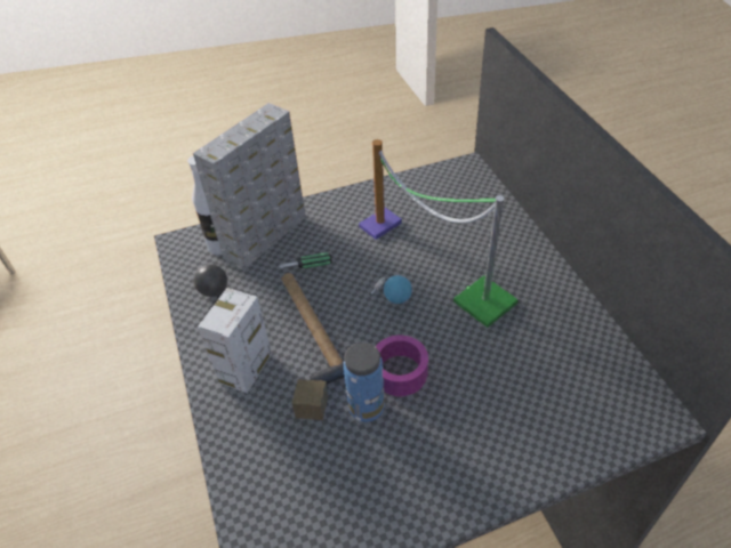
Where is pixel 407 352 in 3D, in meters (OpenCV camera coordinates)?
(0.078, 0.145, 1.186)

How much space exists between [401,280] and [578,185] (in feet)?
1.28

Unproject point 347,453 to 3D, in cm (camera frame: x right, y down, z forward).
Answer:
(-2.9, 30.0, 107.0)

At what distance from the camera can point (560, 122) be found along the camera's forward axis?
1.22m

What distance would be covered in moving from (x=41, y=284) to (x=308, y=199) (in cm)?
164.8

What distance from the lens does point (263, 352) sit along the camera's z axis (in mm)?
1179

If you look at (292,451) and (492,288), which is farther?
(492,288)

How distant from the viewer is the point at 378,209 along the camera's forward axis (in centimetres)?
139.9

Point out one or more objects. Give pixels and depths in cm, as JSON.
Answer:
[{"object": "hammer", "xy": [316, 332], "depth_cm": 121.7}, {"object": "ball", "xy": [398, 289], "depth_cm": 124.8}, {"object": "box", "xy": [235, 339], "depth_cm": 106.8}]

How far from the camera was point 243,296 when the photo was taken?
3.609 ft

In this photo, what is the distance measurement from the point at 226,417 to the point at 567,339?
0.64m

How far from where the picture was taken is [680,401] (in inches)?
43.36

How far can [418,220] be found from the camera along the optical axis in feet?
4.77

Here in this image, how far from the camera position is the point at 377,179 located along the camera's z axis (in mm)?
1339

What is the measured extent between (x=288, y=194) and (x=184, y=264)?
267mm

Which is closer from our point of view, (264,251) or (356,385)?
(356,385)

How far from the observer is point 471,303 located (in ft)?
4.13

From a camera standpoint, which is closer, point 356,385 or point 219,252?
point 356,385
